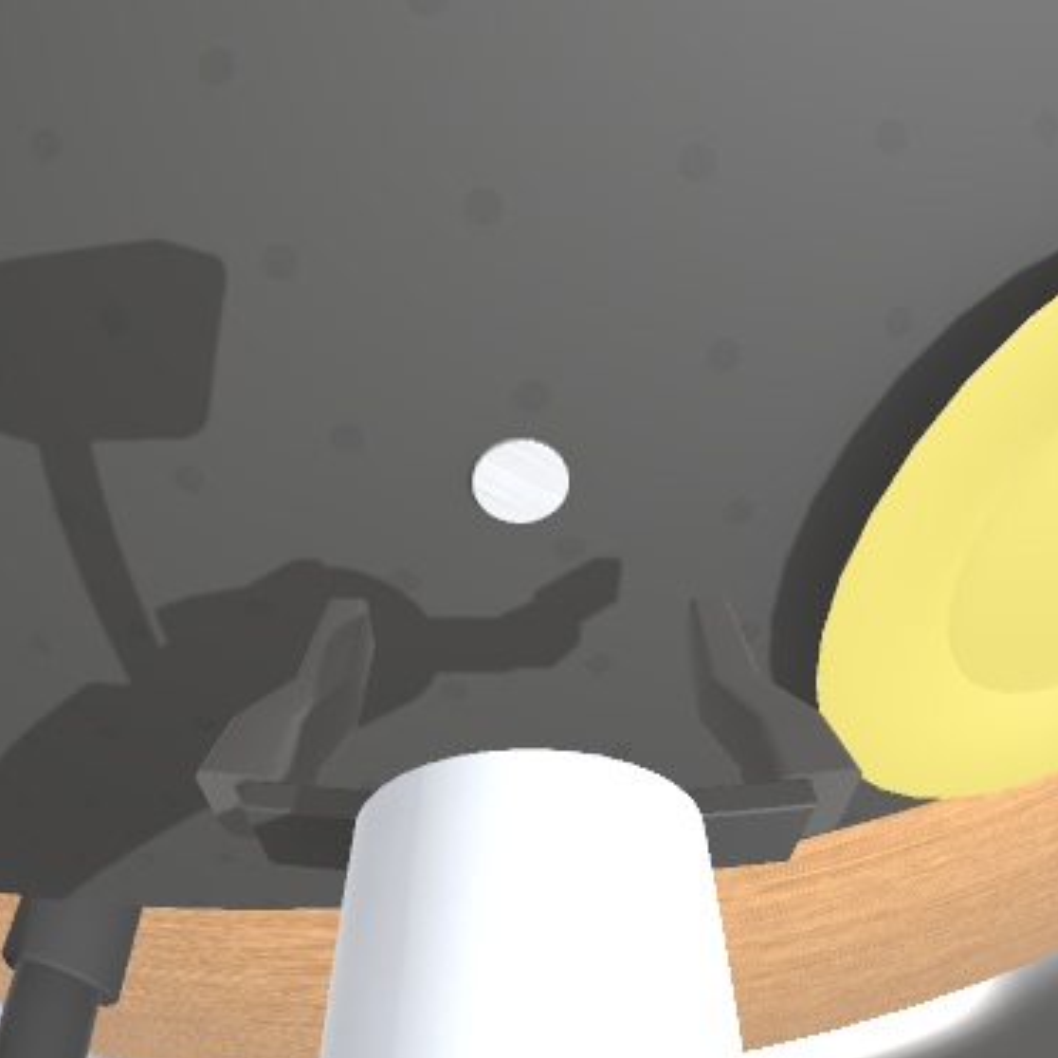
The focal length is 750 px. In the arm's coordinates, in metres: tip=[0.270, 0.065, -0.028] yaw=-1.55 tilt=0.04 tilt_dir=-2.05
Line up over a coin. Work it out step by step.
Coin: pixel (521, 479)
Spot straight below the gripper: (524, 540)
Error right in the image ≈ -0.001 m
Error up in the image ≈ 0.020 m
Image right, in the arm's axes = (cos(yaw), sin(yaw)) = (cos(-1.55), sin(-1.55)) = (0.021, -1.000)
Image up, in the arm's axes = (-sin(yaw), cos(yaw)) = (1.000, 0.021)
Move = error right × image right + error up × image up = -0.001 × (0.021, -1.000) + 0.020 × (1.000, 0.021) = (0.020, 0.001) m
New position = tip + move = (0.270, 0.065) + (0.020, 0.001) = (0.290, 0.066) m
Length of the move = √(0.020² + 0.001²) = 0.02002 m
Lined up before the move (within 0.02 m)? 0.02002 ≥ 0.02, so no
